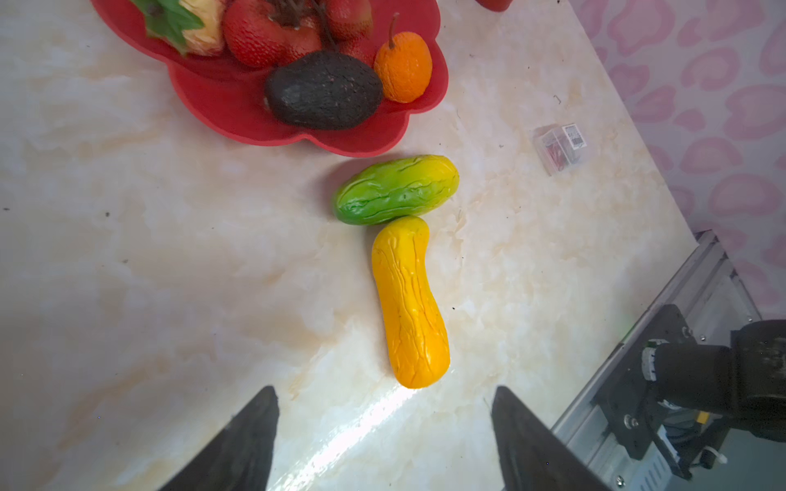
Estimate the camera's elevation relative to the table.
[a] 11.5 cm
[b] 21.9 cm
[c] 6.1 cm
[b] 21.9 cm

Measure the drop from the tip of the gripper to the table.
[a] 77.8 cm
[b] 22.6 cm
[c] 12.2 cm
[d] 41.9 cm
[c] 12.2 cm

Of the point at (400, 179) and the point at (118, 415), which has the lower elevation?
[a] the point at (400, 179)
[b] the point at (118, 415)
[b] the point at (118, 415)

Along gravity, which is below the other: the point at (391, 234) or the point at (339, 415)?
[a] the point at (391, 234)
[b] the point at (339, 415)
[b] the point at (339, 415)

